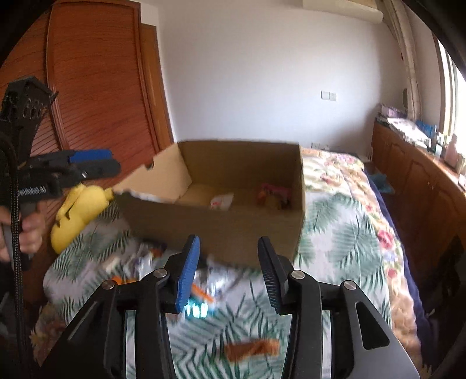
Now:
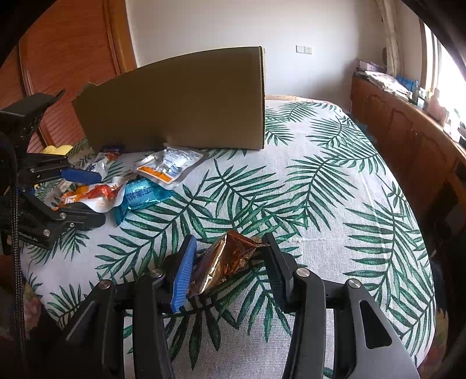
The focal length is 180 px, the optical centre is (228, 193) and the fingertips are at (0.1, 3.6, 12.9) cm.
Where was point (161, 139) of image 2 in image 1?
[204, 254]
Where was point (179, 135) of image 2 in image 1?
[220, 255]
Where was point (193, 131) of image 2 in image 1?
[232, 252]
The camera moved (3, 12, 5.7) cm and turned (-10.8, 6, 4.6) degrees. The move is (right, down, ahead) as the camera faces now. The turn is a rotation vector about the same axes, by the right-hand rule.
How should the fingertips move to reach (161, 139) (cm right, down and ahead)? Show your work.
Same point in image 1: (204, 254)
Lens distortion: too large to triangulate
Depth ≈ 22.2 cm
Right of the camera ≈ -9.0 cm
Down from the camera ≈ -7.3 cm
Offset = (right, down, depth) − fingertips = (-9.0, -7.3, 22.2) − (0.1, 3.6, 12.9) = (-9.1, -10.9, 9.3) cm
Between the fingers? no
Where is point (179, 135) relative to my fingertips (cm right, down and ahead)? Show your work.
Same point in image 1: (220, 255)
Lens distortion: too large to triangulate
Depth ≈ 21.3 cm
Right of the camera ≈ -6.2 cm
Down from the camera ≈ -7.4 cm
Offset = (right, down, depth) − fingertips = (-6.2, -7.4, 21.3) − (0.1, 3.6, 12.9) = (-6.3, -11.0, 8.4) cm
Between the fingers? no
